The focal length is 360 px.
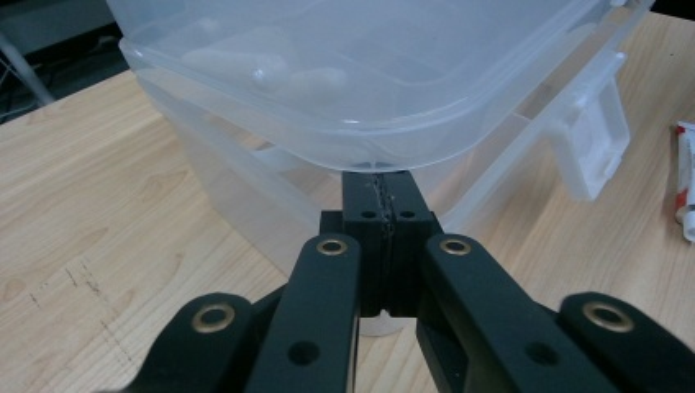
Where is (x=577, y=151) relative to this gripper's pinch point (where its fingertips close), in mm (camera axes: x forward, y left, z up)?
(66, -106, 25)

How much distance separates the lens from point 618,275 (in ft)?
0.710

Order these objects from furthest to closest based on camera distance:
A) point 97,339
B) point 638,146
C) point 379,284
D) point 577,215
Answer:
point 638,146
point 577,215
point 97,339
point 379,284

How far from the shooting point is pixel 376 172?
0.118 m

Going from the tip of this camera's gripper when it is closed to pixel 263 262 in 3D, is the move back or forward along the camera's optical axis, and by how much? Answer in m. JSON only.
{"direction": "forward", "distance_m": 0.113}

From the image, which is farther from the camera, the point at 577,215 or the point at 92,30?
the point at 92,30

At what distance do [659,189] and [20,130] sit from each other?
52.8 cm

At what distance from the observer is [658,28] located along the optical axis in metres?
0.426

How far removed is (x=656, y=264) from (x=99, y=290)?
344mm

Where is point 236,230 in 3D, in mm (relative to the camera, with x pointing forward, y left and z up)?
(240, 75, -22)

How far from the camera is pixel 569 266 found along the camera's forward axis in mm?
221

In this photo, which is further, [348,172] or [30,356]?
[30,356]

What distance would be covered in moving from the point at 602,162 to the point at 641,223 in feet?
0.259

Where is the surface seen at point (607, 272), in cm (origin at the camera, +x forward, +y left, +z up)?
(21.8, -16.0, -4.7)

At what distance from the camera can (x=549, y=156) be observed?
0.285 m

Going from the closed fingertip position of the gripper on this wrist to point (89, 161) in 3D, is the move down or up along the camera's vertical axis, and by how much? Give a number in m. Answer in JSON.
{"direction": "up", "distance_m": 0.031}

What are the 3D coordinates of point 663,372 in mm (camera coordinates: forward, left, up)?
(47, -42, -24)

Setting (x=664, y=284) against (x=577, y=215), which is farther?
(x=577, y=215)

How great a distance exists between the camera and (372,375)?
181mm

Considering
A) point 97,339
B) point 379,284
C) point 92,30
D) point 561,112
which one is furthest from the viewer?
point 92,30

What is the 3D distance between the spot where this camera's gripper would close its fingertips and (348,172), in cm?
1.5

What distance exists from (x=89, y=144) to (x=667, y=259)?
1.435 ft

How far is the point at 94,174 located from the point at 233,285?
0.529ft

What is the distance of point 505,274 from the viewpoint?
67mm

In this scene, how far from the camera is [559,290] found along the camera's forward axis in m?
0.210

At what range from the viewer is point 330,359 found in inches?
1.93

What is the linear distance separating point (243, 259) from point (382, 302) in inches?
6.13
